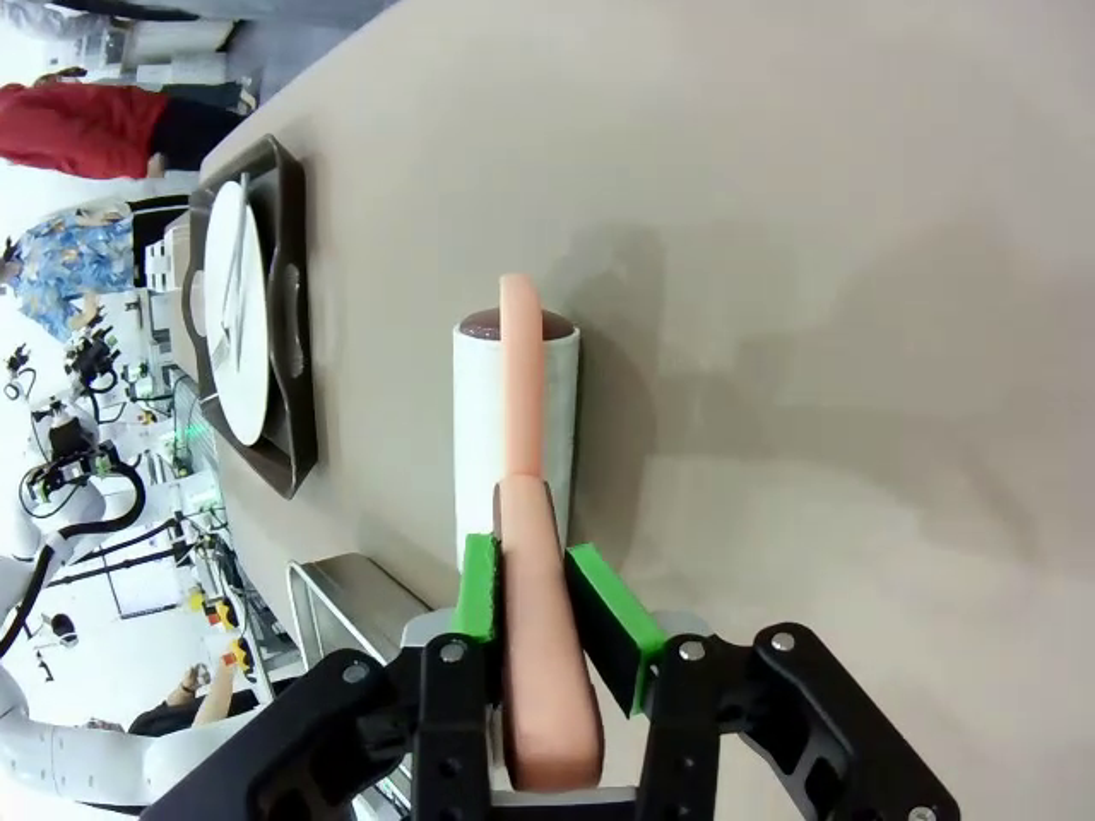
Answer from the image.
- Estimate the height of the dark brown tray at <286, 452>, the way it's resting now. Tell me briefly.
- I'd say 2.9 cm.
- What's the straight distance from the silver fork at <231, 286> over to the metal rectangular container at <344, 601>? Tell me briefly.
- Around 36.7 cm, point to point.
